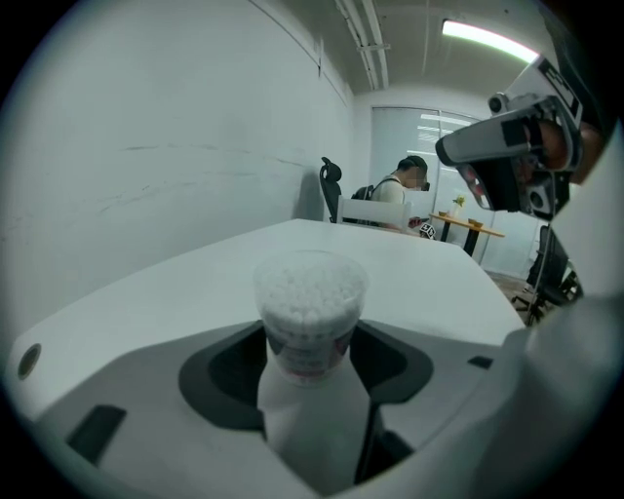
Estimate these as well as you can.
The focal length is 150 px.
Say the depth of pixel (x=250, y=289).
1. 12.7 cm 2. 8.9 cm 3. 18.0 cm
3

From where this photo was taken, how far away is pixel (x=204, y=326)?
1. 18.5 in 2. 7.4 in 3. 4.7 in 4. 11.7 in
3

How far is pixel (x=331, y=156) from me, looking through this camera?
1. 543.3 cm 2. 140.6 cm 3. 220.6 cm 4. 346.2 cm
2

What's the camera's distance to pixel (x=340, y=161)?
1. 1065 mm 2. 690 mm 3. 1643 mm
3

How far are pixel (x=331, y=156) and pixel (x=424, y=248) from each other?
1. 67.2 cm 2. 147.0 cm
2

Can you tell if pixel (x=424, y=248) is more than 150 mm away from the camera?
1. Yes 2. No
1

